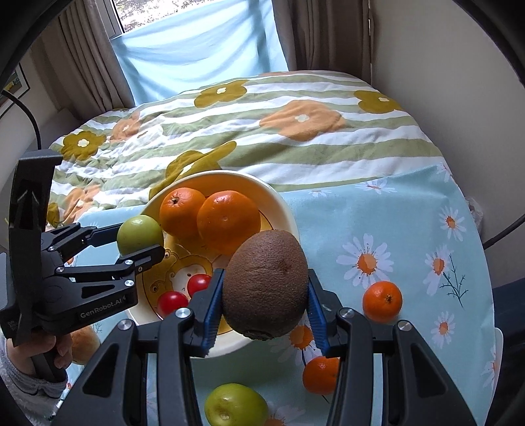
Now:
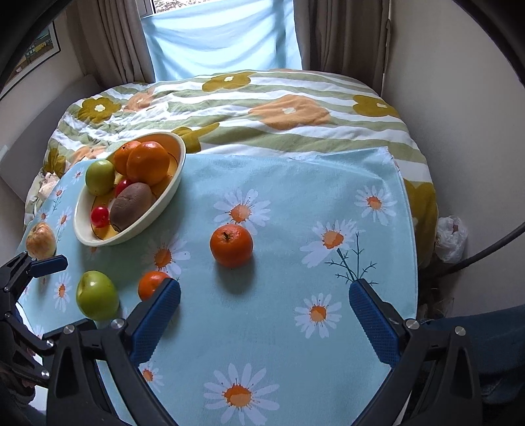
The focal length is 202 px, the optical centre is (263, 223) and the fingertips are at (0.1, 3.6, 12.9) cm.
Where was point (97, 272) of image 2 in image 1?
[232, 385]
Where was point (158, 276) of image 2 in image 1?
[324, 363]
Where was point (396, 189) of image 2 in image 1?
[461, 205]
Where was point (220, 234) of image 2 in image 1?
[381, 298]
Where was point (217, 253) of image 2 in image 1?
[377, 315]
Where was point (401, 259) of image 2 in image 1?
[478, 267]
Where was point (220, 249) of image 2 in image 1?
[382, 311]
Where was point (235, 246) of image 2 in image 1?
[396, 304]
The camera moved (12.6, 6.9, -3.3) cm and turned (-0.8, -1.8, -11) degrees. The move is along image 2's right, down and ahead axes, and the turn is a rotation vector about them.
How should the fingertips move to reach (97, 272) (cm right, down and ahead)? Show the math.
Match in image 1: (232, 385)
Lens distortion: too large to triangulate
Depth ≈ 14.8 cm
Right of the camera ≈ -16.8 cm
Down from the camera ≈ 4.9 cm
Offset = (right, down, depth) − fingertips = (-16.8, 4.9, 14.8) − (0.1, 3.6, 12.9) = (-16.9, 1.3, 1.9) cm
Would the fingertips close on that exact spot? no
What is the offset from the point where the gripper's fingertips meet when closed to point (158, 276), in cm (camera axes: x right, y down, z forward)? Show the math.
Match in image 1: (324, 363)
Lens distortion: too large to triangulate
Depth ≈ 15.6 cm
Right of the camera ≈ -9.2 cm
Down from the camera ≈ 4.6 cm
Offset = (right, down, depth) − fingertips = (-9.2, 4.6, 15.6) − (0.1, 3.6, 12.9) = (-9.3, 1.0, 2.7) cm
Would the fingertips close on that exact spot? no
